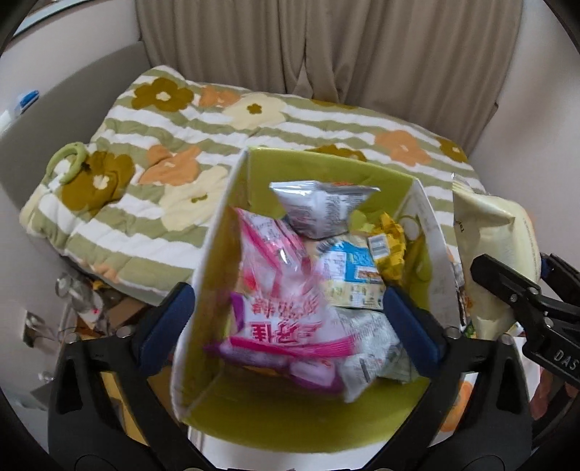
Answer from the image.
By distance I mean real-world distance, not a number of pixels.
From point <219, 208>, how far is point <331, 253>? 5.1 inches
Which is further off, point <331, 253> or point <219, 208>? point <331, 253>
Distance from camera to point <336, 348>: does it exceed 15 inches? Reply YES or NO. NO
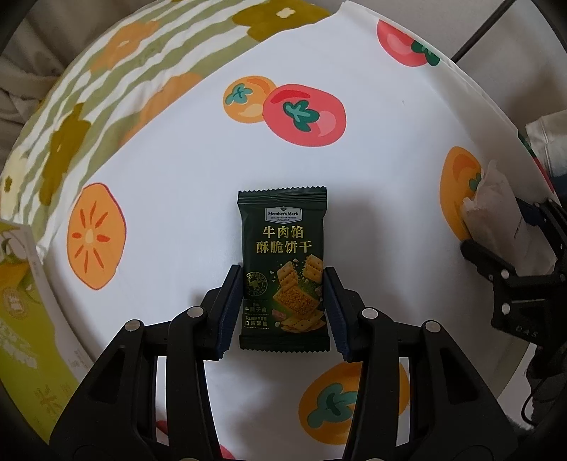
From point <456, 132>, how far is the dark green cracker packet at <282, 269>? 7.8 inches
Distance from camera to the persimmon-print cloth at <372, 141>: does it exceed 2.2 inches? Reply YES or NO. YES
